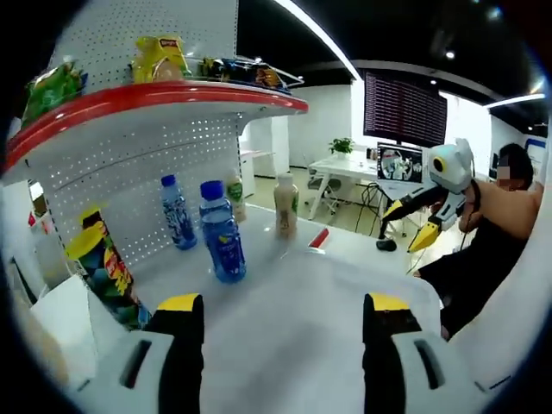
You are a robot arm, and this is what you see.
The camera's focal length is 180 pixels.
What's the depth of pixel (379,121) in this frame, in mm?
roughly 755 millimeters

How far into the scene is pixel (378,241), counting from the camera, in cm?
roughly 70.3 centimeters

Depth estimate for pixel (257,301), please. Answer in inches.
roughly 12.4 inches

